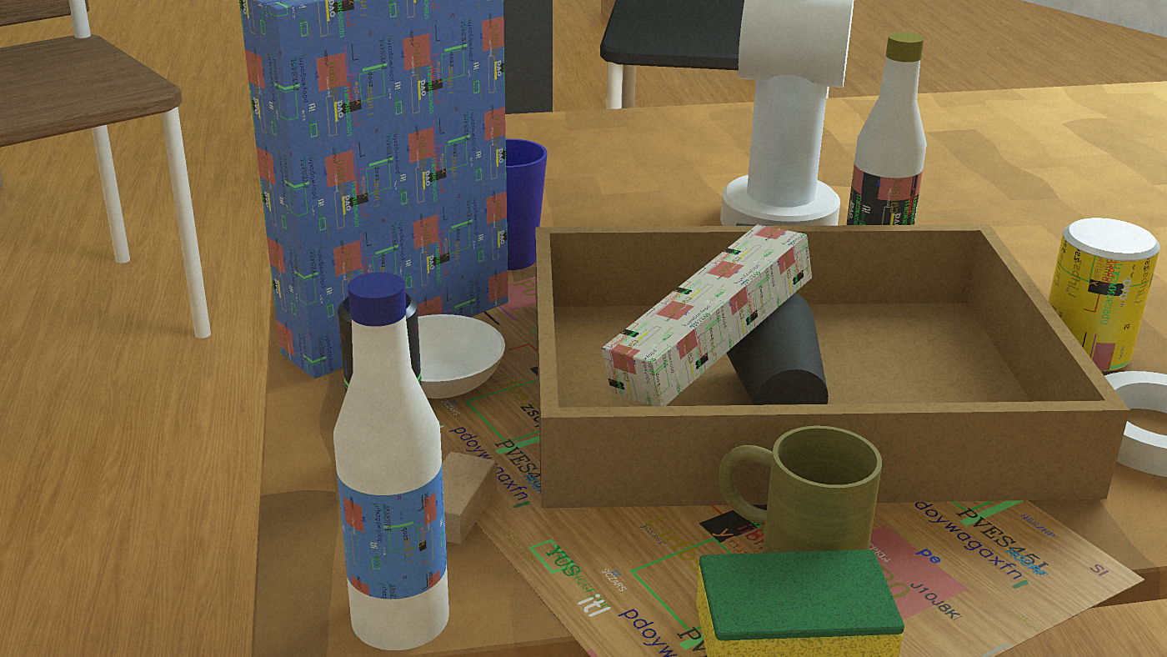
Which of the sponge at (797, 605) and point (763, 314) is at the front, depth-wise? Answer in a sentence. Comparing the sponge at (797, 605) and point (763, 314), the smaller distance from the camera belongs to the sponge at (797, 605).
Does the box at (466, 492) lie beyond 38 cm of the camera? yes
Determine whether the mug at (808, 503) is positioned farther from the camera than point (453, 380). no
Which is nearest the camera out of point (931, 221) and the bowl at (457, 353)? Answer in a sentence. Comparing point (931, 221) with the bowl at (457, 353), the nearer to the camera is the bowl at (457, 353).
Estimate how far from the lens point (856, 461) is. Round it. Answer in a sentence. The estimated depth of point (856, 461) from the camera is 84 cm.
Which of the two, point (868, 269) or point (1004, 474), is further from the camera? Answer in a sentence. Depth comparison of point (868, 269) and point (1004, 474): the farther is point (868, 269).
